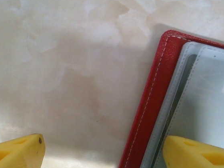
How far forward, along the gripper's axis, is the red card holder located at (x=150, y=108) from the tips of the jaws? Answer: 0.8 centimeters
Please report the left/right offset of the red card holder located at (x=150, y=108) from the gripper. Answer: right: 2.7 centimeters
